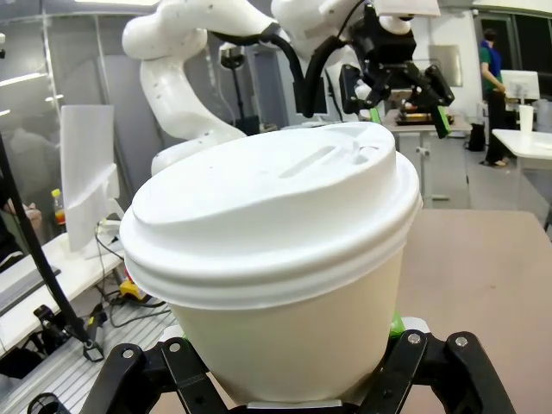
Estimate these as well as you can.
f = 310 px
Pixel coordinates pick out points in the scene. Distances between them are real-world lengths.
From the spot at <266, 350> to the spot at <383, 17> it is 37.8 cm.
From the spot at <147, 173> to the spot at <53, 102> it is 146.2 cm.
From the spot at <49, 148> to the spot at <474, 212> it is 290.2 cm.
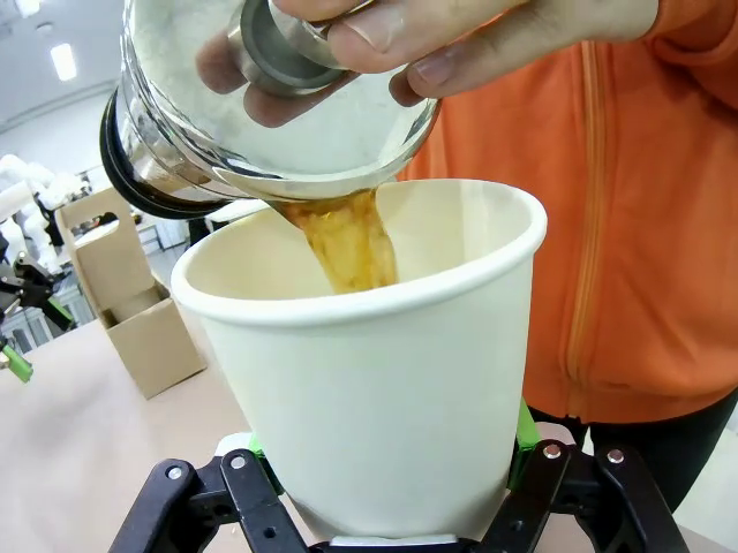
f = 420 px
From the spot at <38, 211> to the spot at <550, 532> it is 298.6 cm.
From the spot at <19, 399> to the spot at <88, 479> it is 30.9 cm.
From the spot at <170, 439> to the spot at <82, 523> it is 11.9 cm.
